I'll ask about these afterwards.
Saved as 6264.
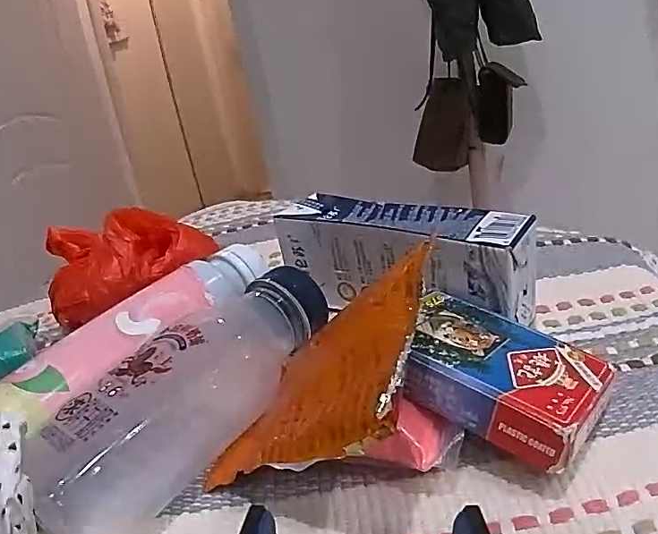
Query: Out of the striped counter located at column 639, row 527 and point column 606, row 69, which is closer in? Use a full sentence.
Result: Looking at the striped counter located at column 639, row 527 and point column 606, row 69, what sits nearer the lens is the striped counter located at column 639, row 527.
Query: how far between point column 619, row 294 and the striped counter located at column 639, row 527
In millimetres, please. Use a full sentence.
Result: distance from point column 619, row 294 to the striped counter located at column 639, row 527 is roughly 150 mm
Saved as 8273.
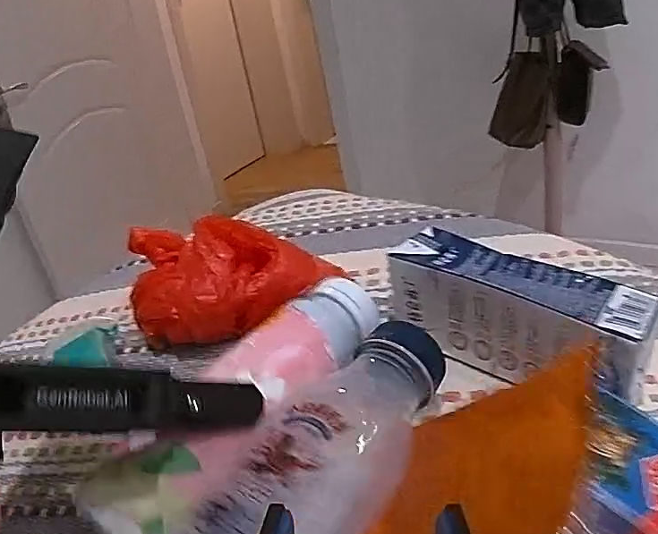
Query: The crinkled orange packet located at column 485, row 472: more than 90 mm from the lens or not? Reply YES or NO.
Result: YES.
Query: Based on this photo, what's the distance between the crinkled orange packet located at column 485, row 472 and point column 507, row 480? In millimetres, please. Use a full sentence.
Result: The real-world distance between the crinkled orange packet located at column 485, row 472 and point column 507, row 480 is approximately 9 mm.
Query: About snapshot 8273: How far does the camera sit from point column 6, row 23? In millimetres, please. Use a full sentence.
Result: The z-distance from the camera to point column 6, row 23 is 1304 mm.
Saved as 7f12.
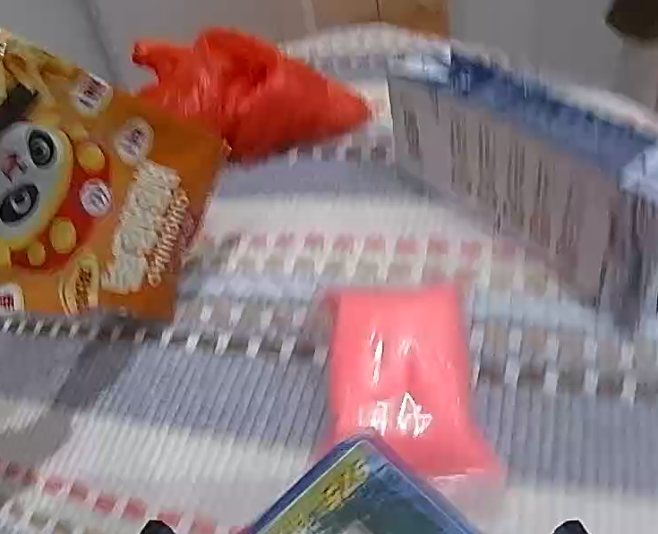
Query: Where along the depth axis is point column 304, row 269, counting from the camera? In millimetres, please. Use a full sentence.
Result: Relative to the camera, point column 304, row 269 sits at a depth of 210 mm.
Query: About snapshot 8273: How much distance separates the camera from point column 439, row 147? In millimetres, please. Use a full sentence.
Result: Measured from the camera, point column 439, row 147 is 1686 mm away.
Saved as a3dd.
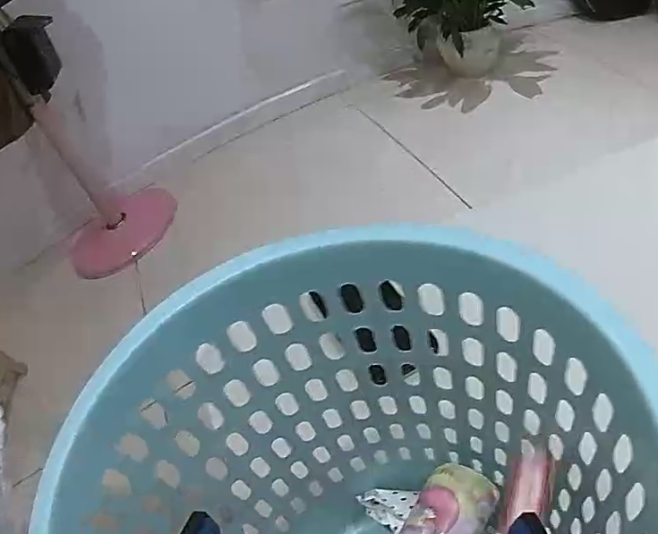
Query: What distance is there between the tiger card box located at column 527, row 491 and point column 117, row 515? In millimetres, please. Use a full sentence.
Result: A string stretched from the tiger card box located at column 527, row 491 to point column 117, row 515 would measure 213 mm.
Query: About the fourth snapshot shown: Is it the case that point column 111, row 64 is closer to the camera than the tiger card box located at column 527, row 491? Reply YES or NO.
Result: NO.
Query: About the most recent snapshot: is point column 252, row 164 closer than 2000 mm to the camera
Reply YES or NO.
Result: YES.
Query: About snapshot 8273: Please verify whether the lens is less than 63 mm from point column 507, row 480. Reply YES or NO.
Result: NO.
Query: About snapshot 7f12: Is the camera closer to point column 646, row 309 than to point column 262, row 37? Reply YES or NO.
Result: YES.
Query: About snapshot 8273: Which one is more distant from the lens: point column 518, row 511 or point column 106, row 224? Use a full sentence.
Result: Of point column 518, row 511 and point column 106, row 224, the one farther from the camera is point column 106, row 224.
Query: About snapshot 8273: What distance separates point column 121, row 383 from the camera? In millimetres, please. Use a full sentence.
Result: The distance from the camera to point column 121, row 383 comes out to 144 mm.
